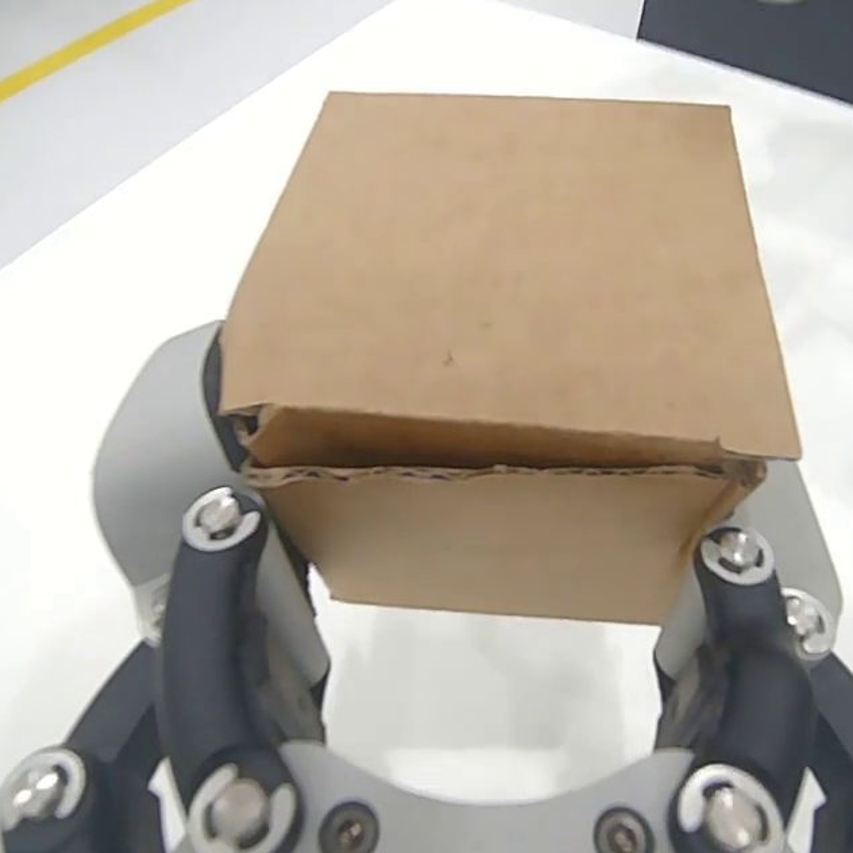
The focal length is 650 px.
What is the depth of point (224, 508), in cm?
8.9
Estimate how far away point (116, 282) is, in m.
0.35
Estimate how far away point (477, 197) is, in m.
0.12
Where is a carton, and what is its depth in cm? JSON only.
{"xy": [509, 311], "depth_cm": 9.7}
